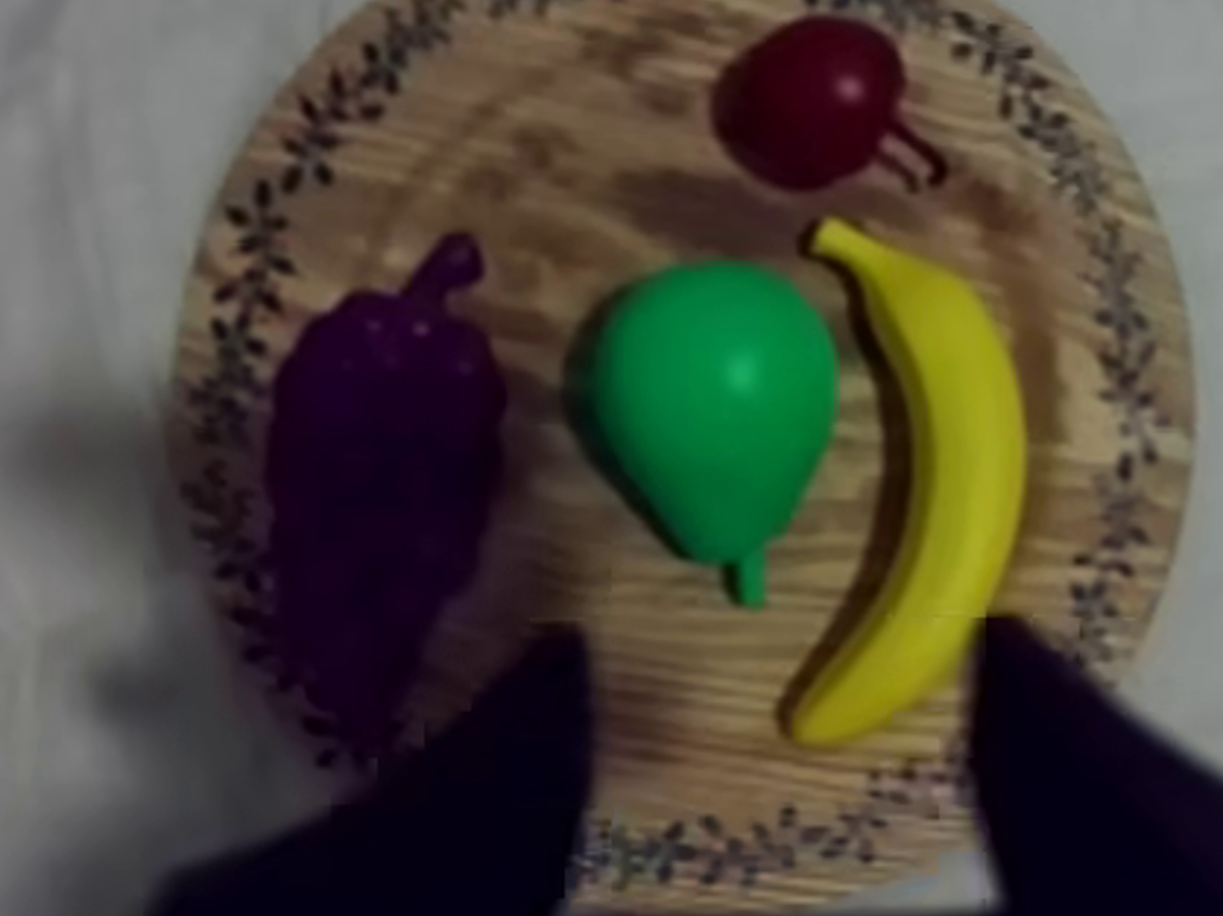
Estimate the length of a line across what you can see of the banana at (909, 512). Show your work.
True span ≈ 13.6 cm
Opposite edges: (901, 710), (921, 257)
Span in pixels = √((921 − 901)² + (710 − 257)²) = 453 px
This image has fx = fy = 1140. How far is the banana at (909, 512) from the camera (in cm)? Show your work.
Distance = focal length × true span ÷ span in pixels = 1140 × 13.6 ÷ 453 = 34.2 cm
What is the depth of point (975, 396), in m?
0.33
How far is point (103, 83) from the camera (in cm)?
32.6
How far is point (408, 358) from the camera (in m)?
0.29
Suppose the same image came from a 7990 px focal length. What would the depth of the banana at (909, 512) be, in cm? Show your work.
Distance = focal length × true span ÷ span in pixels = 7990 × 13.6 ÷ 453 = 239.9 cm
